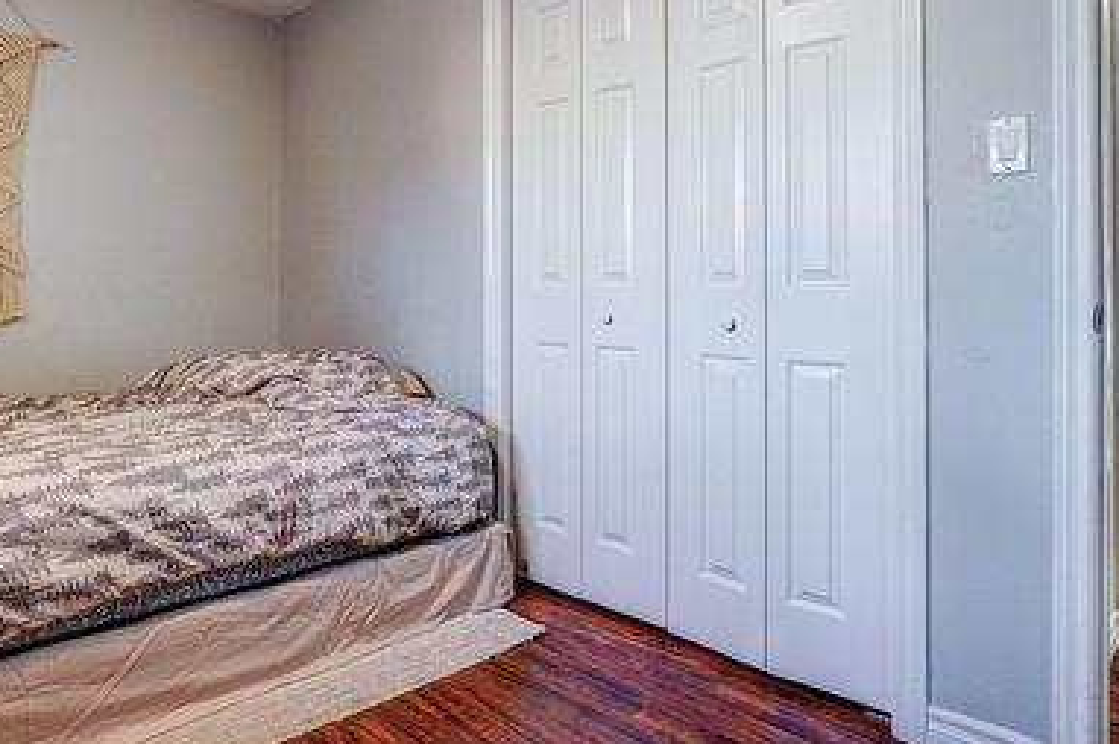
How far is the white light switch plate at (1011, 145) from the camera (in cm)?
162.1
